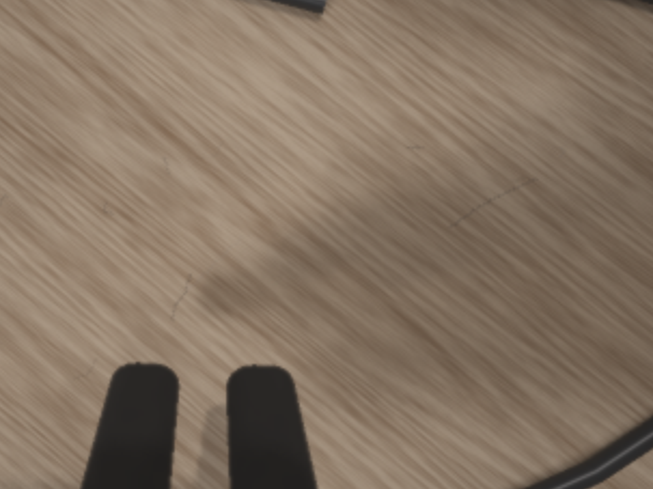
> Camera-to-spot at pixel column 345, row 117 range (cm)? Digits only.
14.8
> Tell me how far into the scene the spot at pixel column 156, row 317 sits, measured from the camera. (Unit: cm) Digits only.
14.0
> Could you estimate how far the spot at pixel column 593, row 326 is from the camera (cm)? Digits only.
15.7
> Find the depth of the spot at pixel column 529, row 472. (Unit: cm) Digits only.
15.4
